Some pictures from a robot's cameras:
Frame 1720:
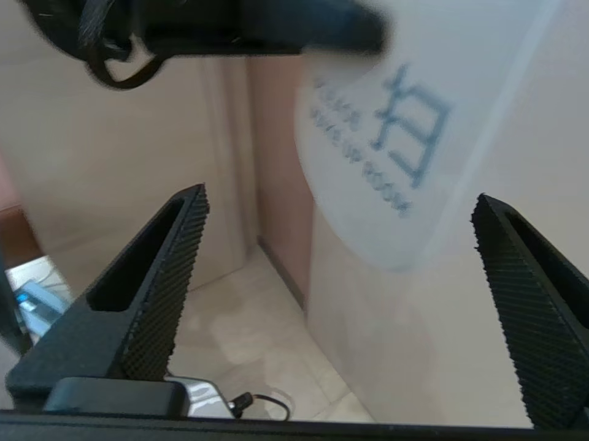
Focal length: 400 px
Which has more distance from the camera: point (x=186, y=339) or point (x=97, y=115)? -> Point (x=186, y=339).
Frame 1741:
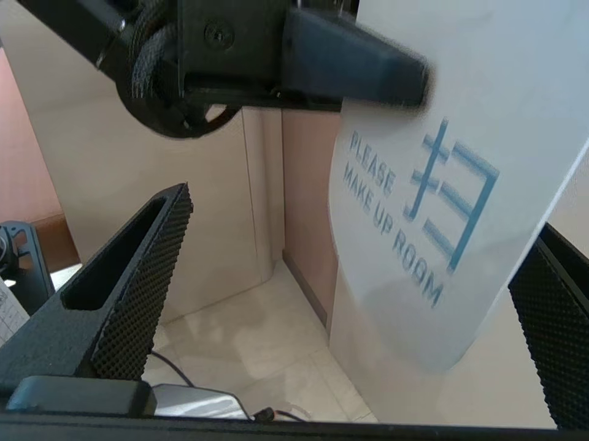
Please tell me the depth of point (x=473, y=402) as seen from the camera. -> 53.0 centimetres.
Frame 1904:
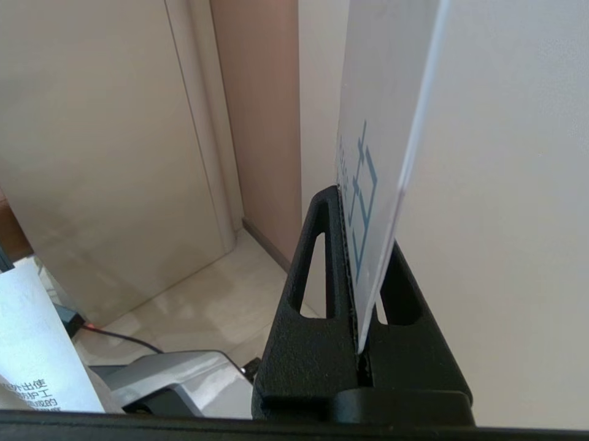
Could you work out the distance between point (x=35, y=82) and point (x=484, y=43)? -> 66.3 centimetres.
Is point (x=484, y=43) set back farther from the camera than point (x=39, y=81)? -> No.
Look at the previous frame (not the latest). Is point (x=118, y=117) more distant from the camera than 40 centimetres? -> Yes.
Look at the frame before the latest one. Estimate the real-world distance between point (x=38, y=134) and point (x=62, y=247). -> 26.0 centimetres.
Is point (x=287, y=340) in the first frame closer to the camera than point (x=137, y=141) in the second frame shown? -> No.
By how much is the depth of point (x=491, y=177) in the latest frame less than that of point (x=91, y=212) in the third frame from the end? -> 39.4 centimetres.
